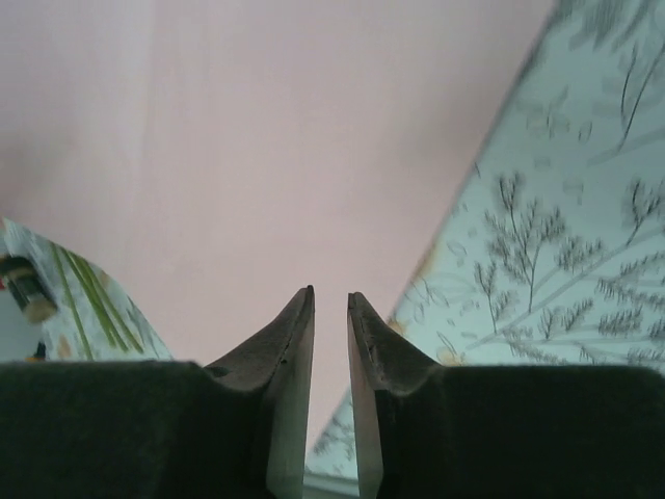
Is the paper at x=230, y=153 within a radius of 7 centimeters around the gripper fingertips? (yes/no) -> No
